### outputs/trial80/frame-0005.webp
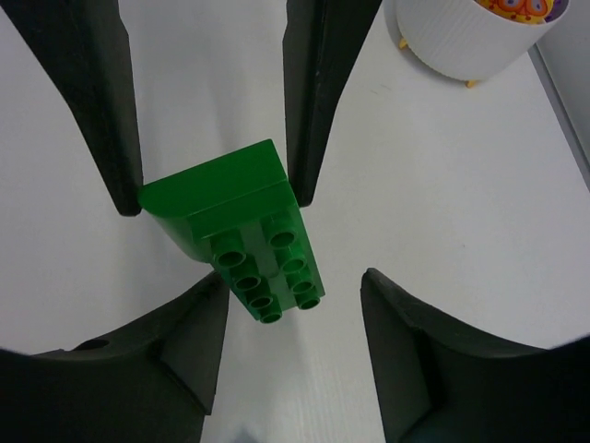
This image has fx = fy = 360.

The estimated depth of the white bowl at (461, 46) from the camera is 0.34 m.
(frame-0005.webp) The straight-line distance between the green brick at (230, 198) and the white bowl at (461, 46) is 0.33 m.
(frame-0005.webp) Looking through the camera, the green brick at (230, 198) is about 0.11 m away.
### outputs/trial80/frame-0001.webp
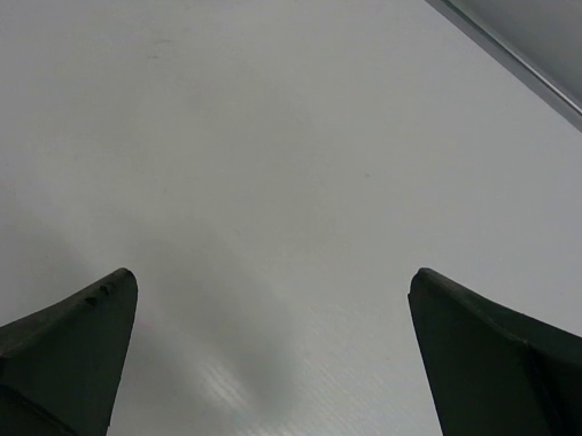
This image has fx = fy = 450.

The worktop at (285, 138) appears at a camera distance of 0.32 m.
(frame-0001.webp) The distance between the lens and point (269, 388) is 0.26 m.
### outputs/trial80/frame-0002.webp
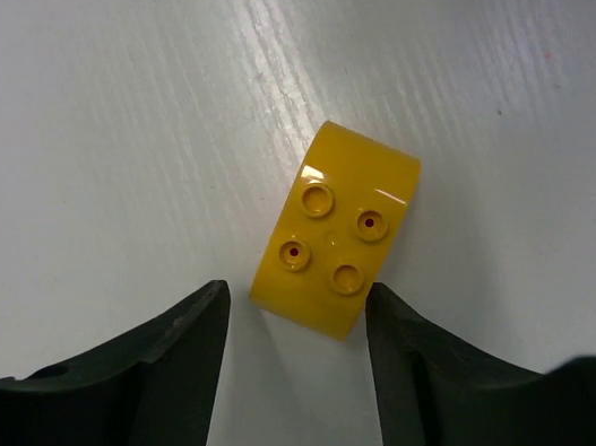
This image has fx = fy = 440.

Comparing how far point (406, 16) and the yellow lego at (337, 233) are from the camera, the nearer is the yellow lego at (337, 233).
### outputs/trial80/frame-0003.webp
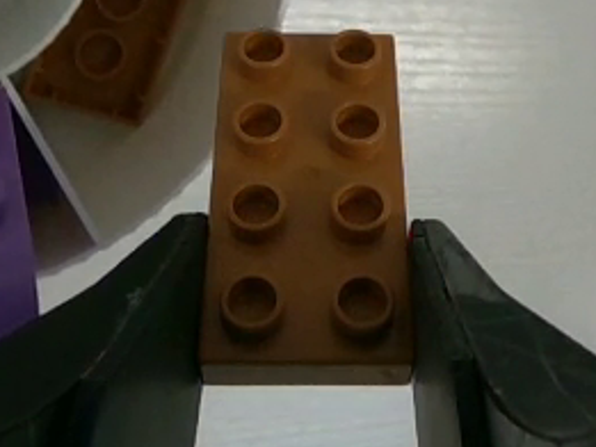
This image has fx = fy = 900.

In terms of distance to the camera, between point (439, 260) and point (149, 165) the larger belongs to point (149, 165).
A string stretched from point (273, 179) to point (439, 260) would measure 0.04 m.
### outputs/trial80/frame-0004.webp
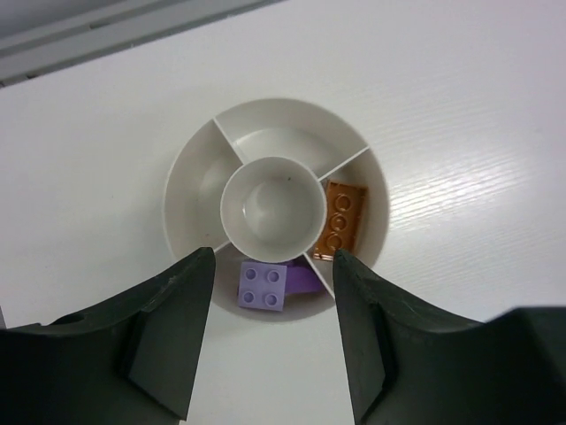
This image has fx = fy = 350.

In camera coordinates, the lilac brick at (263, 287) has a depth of 0.24 m.
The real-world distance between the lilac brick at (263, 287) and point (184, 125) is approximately 0.17 m.
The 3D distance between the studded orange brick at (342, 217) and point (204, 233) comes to 0.12 m.
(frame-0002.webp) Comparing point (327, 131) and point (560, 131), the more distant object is point (560, 131).
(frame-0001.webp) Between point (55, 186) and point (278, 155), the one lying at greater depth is point (278, 155).
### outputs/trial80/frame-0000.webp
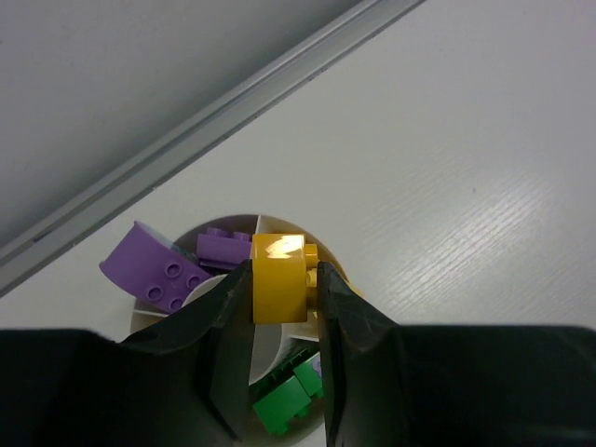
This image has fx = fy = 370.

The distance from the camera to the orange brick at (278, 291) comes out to 0.13 m.
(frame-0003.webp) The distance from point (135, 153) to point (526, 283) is 0.18 m.
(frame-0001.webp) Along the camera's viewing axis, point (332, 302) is 0.29 m out.
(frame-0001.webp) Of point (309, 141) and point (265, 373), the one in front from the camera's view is point (265, 373).
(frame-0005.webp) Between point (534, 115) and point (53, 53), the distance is 0.48 m.
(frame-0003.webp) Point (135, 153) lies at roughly 0.22 m from the camera.
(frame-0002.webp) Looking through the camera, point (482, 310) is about 0.16 m away.
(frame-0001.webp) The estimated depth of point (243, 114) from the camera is 0.32 m.
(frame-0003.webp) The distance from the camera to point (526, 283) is 0.34 m.
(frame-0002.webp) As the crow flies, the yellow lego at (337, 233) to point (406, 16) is 0.08 m.
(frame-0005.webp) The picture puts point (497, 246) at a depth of 0.35 m.
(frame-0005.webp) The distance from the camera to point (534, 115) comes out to 0.42 m.
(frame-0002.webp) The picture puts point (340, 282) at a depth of 0.13 m.
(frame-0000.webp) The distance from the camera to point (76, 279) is 0.34 m.
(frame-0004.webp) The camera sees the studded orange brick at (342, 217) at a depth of 0.27 m.
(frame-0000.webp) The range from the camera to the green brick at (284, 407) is 0.22 m.
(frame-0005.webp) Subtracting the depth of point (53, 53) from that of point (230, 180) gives 0.03 m.
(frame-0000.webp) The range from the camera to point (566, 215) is 0.31 m.
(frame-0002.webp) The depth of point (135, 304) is 0.17 m.
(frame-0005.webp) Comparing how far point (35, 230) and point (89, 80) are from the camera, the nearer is point (89, 80).
